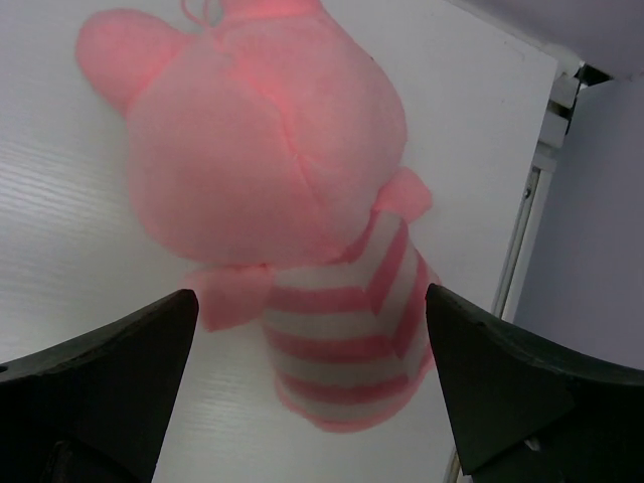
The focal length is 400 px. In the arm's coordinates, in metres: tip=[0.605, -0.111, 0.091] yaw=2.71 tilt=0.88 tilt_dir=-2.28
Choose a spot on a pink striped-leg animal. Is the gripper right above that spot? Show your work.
Pink striped-leg animal: pixel (273, 171)
Going straight down, the gripper lands at: (309, 295)
Offset right in the image ~ -0.017 m
Offset up in the image ~ 0.043 m
Image right, in the arm's axes = (cos(yaw), sin(yaw)) = (cos(2.71), sin(2.71)) = (-0.908, 0.418)
Image up, in the arm's axes = (-sin(yaw), cos(yaw)) = (-0.418, -0.908)
Move = offset right * image right + offset up * image up = -0.017 * (-0.908, 0.418) + 0.043 * (-0.418, -0.908) = (-0.003, -0.046) m
New position = tip + move = (0.605, -0.111) + (-0.003, -0.046) = (0.602, -0.157) m
Distance to move = sqrt((-0.003)**2 + (-0.046)**2) = 0.046 m
Lined up (within 0.02 m)? 0.046 >= 0.02, so no
